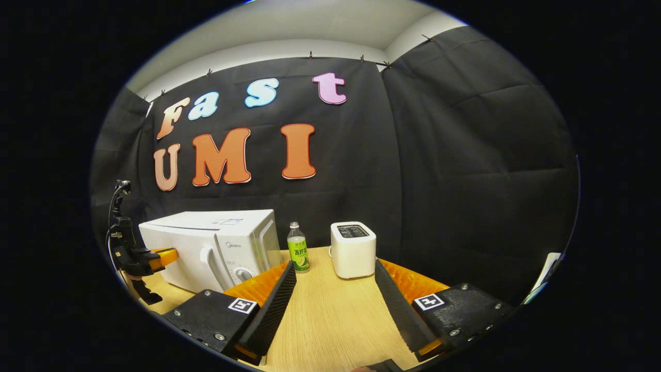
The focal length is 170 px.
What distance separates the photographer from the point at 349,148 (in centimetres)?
83.1

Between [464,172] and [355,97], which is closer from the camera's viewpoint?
[464,172]

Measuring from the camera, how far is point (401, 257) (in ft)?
2.805

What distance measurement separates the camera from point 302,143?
0.783 metres

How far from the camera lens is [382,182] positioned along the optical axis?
85.6 cm

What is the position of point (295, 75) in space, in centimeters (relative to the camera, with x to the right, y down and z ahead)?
(-23.3, -80.8, 77.0)

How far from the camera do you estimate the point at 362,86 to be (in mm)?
853

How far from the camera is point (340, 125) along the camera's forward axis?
82.2 cm

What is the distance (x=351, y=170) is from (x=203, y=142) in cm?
85.3

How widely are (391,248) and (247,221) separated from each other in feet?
2.622

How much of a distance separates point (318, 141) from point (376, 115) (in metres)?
0.405

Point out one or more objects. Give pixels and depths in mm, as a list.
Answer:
- green-labelled bottle (297, 250): 499 mm
- white toaster (353, 249): 432 mm
- microwave oven (206, 248): 258 mm

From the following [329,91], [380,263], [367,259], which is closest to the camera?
[380,263]

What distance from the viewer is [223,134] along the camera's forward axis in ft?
2.286

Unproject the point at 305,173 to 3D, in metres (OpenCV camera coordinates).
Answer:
(-0.130, -0.091, 0.789)

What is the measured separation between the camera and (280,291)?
3.89 inches

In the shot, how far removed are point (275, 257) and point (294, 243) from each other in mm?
84

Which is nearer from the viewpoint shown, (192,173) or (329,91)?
(192,173)
